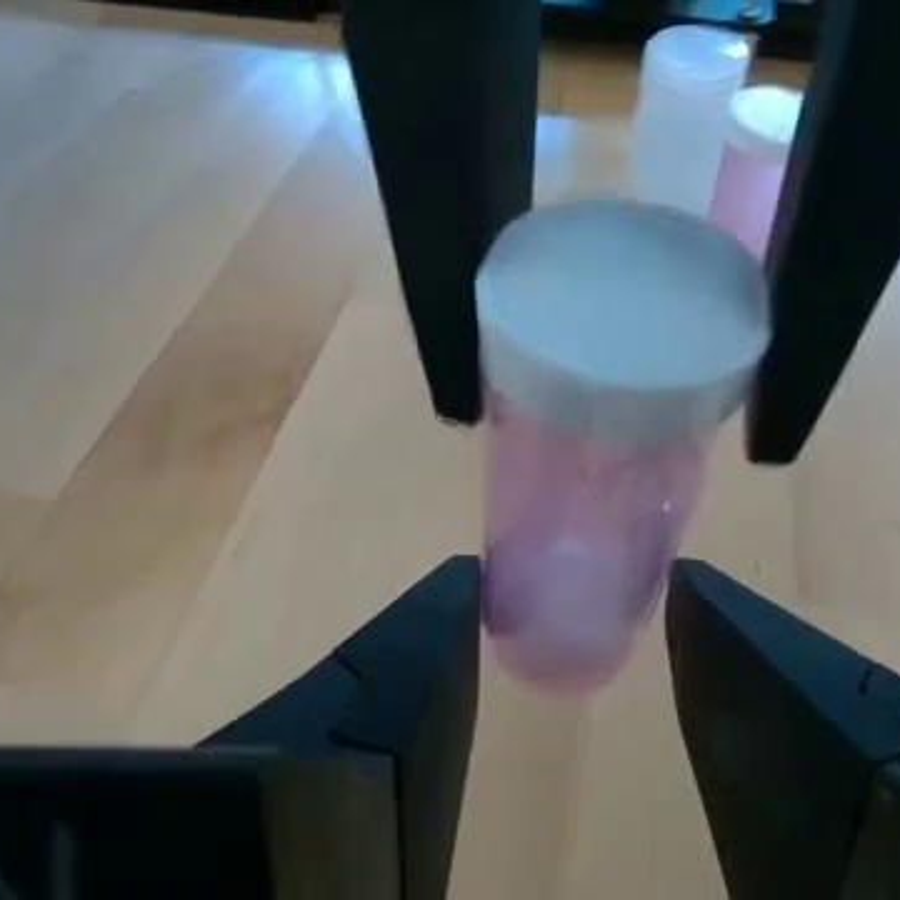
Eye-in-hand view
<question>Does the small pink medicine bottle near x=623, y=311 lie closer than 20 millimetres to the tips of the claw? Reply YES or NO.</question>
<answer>NO</answer>
